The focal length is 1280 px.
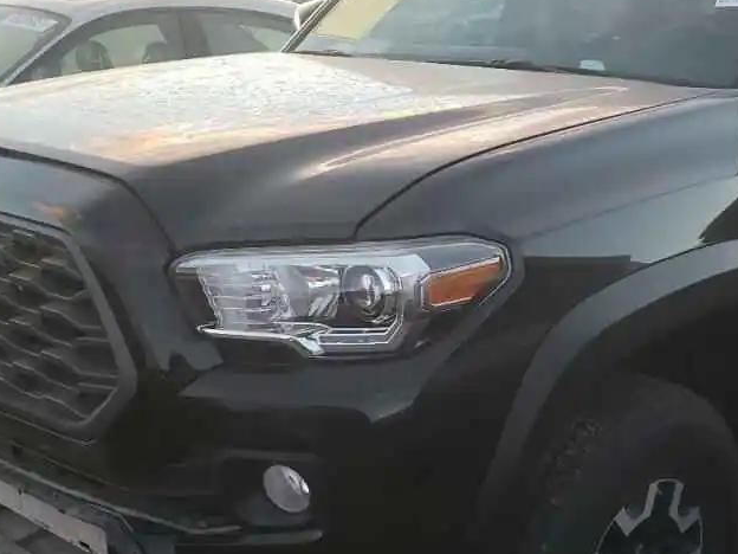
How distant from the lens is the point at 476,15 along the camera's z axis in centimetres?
368

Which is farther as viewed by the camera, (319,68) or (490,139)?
(319,68)

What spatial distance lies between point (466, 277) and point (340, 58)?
1650 millimetres

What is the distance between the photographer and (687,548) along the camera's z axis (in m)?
2.75

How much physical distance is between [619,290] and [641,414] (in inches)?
11.0

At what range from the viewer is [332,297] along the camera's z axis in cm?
221

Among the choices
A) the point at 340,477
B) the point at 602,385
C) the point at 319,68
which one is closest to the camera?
the point at 340,477

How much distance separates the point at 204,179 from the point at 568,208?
68cm

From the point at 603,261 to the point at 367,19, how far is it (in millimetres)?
1792

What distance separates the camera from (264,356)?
2.22 meters

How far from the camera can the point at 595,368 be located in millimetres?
2419

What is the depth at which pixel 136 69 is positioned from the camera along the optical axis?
11.8 feet

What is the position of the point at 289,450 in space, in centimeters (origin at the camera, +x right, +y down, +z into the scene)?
(-14, 30, 219)

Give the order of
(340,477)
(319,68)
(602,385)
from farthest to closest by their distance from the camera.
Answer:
1. (319,68)
2. (602,385)
3. (340,477)

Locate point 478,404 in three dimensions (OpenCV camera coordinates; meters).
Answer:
(0.19, 0.22, 2.24)

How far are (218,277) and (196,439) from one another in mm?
287

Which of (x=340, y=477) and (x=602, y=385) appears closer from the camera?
(x=340, y=477)

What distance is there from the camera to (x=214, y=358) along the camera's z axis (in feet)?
7.34

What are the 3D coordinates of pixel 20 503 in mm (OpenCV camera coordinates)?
(-695, 455, 2592)

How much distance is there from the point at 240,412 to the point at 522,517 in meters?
0.59

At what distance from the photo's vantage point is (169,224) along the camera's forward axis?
2.30 metres

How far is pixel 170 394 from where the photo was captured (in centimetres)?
225

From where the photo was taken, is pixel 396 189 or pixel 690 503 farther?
pixel 690 503
